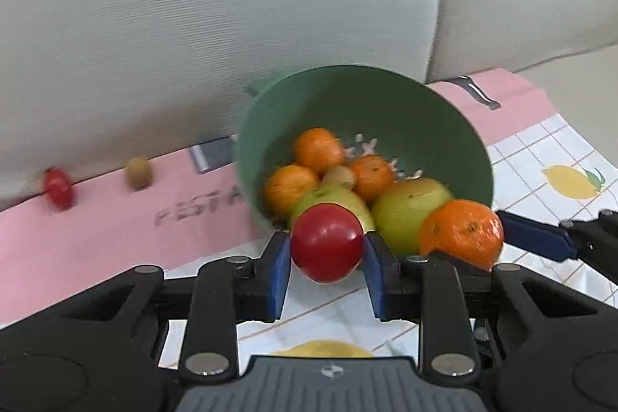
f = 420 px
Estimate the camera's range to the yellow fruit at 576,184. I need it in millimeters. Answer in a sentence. The yellow fruit at 576,184 appears at a camera distance of 372 mm.
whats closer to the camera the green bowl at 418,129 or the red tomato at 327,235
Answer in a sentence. Measured from the camera, the closer of the green bowl at 418,129 and the red tomato at 327,235 is the red tomato.
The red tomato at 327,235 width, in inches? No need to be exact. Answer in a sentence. To grasp the red tomato at 327,235, the gripper must open about 1 in.
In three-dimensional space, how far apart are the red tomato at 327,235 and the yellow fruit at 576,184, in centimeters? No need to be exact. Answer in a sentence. The real-world distance between the red tomato at 327,235 and the yellow fruit at 576,184 is approximately 35 cm.
